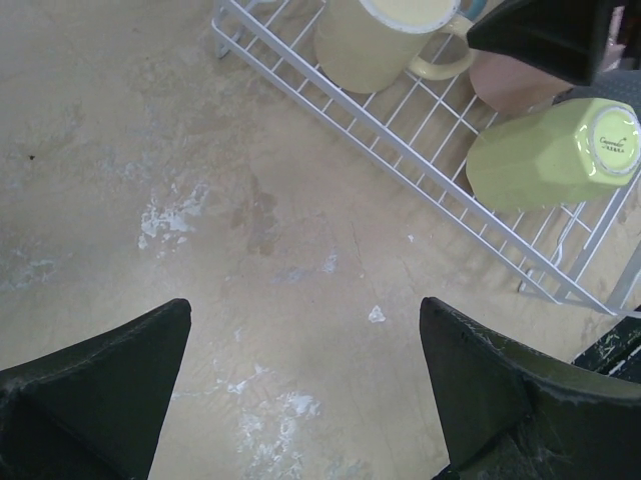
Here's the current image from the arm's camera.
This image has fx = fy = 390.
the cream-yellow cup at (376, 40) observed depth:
0.26 m.
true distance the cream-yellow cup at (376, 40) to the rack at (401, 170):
0.16 m.
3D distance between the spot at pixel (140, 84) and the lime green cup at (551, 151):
0.34 m.
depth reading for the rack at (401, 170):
0.39 m.
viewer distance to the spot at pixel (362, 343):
0.38 m.
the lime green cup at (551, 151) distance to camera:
0.27 m.
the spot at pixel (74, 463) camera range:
0.08 m.
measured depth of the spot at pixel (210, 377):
0.35 m.
